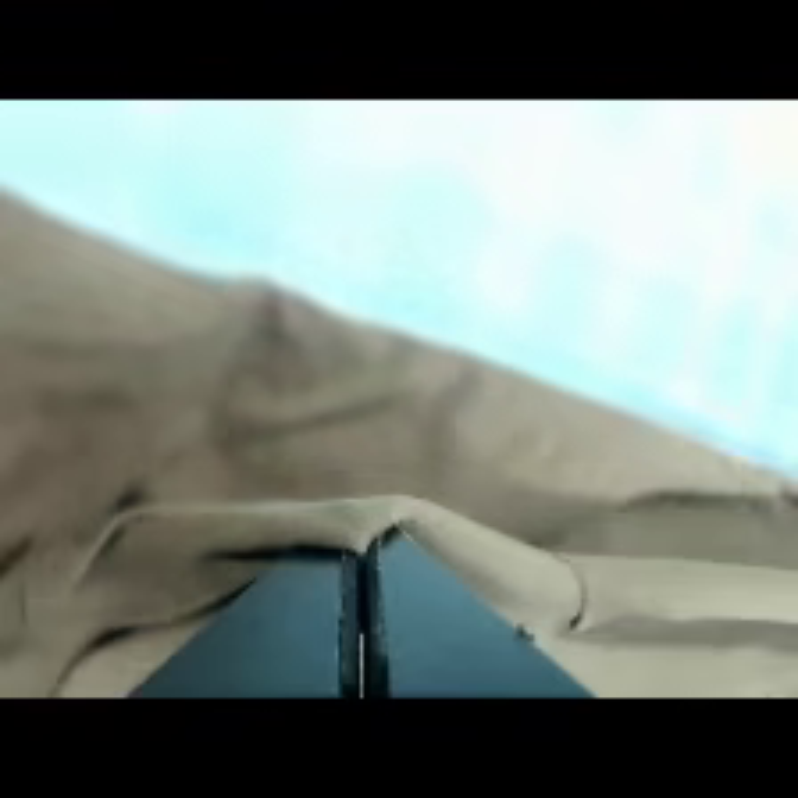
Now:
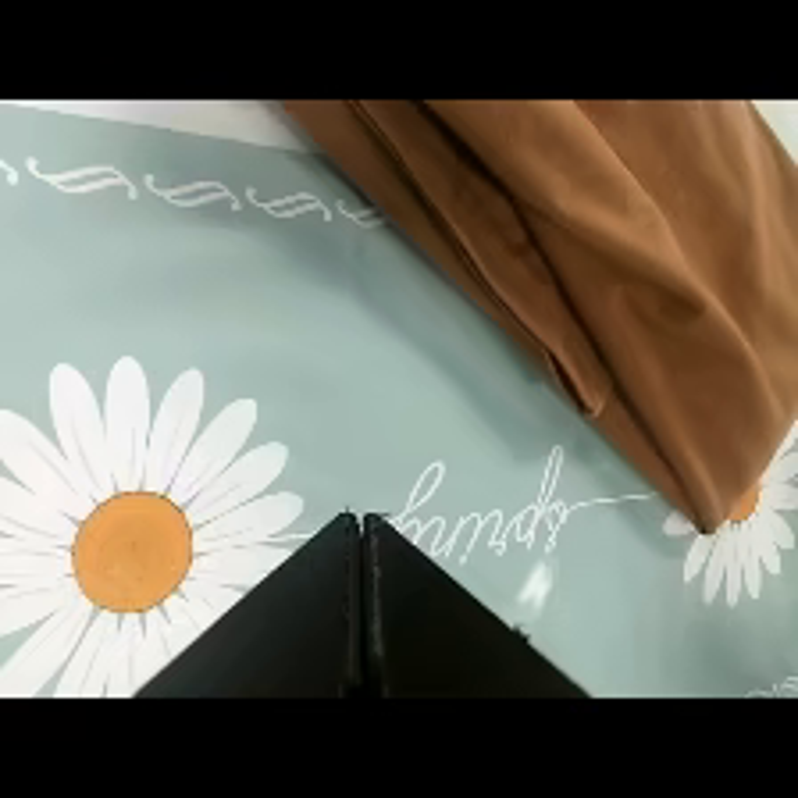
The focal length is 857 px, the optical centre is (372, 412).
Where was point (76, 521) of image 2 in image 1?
out of view
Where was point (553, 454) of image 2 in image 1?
out of view
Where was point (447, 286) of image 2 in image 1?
out of view
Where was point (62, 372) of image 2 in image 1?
out of view
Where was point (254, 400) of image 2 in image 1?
out of view
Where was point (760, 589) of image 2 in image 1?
out of view
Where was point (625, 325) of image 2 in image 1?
out of view
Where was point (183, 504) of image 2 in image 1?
out of view
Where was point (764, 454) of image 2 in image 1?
out of view
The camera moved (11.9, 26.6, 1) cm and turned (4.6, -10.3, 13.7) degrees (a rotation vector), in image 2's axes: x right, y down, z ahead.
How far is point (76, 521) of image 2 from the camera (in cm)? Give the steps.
Match in image 1: out of view, so can't triangulate
Depth ≈ 25.4 cm
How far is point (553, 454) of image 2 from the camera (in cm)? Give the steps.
Match in image 1: out of view, so can't triangulate
Depth ≈ 36.4 cm
